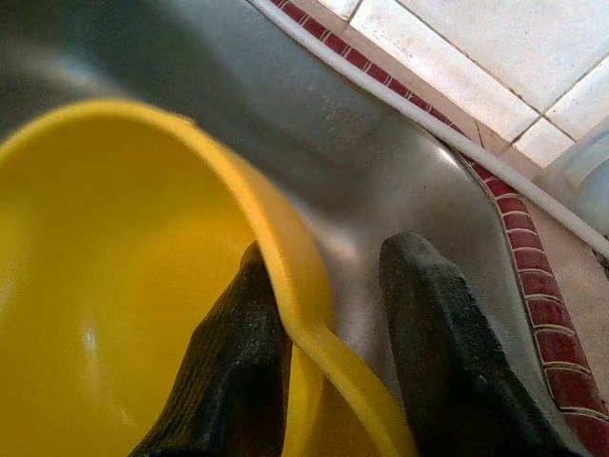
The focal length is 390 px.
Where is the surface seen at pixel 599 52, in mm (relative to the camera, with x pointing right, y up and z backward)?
(247, 139, -320)

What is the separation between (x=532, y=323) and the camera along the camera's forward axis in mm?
186

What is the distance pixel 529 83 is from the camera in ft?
1.124

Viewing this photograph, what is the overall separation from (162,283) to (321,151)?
0.208 meters

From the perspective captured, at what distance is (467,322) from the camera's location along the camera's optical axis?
0.062m

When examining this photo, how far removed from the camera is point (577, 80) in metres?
0.334

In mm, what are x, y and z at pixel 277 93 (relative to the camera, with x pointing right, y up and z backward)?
(-20, 99, -303)

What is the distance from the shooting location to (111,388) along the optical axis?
0.139 meters

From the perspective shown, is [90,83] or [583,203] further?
[90,83]

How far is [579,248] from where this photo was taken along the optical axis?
0.270m

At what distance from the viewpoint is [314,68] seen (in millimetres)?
285

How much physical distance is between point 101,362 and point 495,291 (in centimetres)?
19.8

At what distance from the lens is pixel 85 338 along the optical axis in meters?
0.142

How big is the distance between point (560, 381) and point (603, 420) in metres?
0.018

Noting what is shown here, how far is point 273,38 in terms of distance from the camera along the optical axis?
0.281 m

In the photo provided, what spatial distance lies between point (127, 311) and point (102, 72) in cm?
25.8

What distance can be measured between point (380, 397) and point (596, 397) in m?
0.147

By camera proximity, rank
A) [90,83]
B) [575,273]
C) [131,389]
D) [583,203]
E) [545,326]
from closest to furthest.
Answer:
1. [131,389]
2. [545,326]
3. [575,273]
4. [583,203]
5. [90,83]

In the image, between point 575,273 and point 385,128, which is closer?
point 575,273

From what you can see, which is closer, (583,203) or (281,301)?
(281,301)

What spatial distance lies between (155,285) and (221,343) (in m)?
0.092

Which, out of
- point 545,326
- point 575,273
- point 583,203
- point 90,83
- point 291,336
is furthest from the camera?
point 90,83

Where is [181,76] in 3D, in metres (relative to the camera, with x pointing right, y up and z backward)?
(-0.099, 0.117, -0.313)
